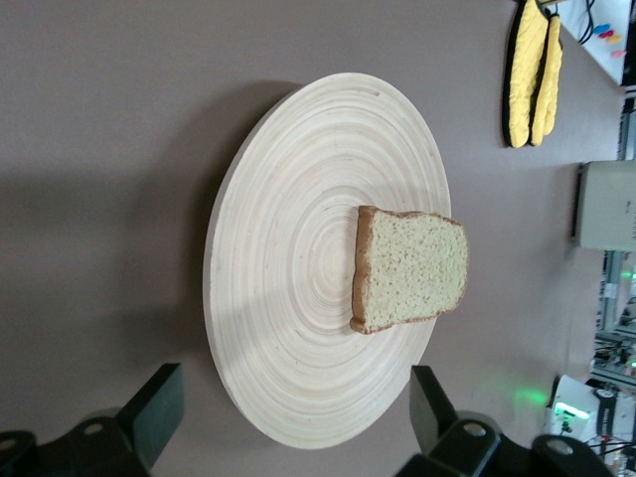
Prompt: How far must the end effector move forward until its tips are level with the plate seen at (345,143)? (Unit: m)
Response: Roughly 0.17 metres ahead of the tips.

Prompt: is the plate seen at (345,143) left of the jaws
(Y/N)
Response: N

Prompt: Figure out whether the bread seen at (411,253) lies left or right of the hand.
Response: Easy: right.

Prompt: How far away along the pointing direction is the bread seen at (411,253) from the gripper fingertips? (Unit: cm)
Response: Looks like 22 centimetres.

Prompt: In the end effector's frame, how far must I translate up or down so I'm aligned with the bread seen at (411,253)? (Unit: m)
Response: It's 0.03 metres up in the gripper's frame.

